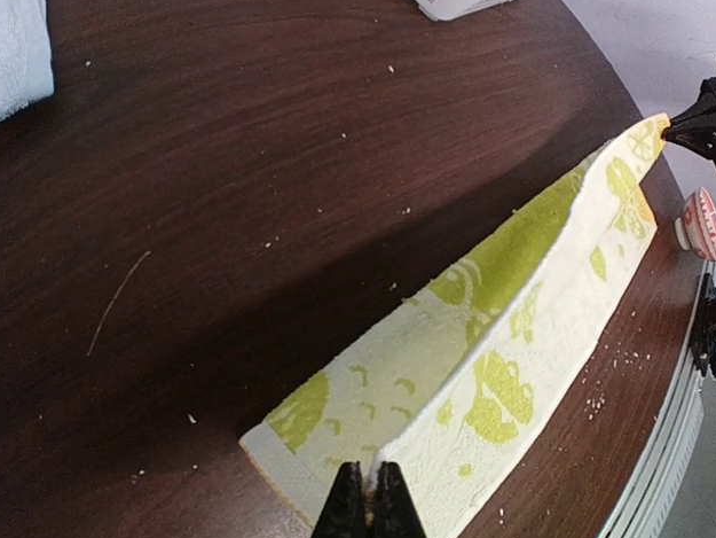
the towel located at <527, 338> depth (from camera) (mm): 233
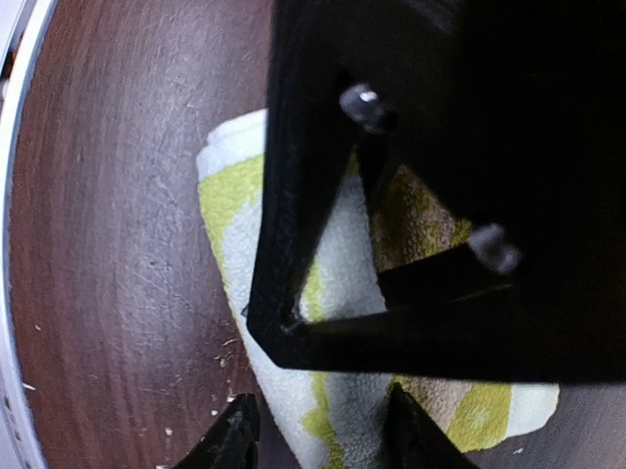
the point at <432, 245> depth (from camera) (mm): 101
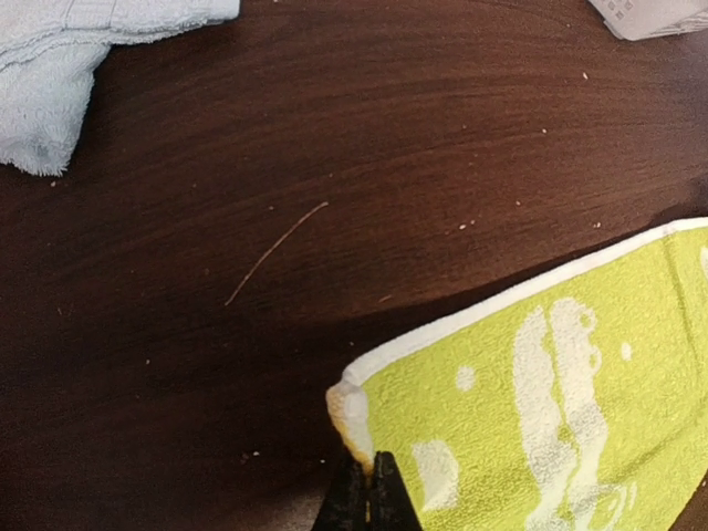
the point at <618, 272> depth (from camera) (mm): 166
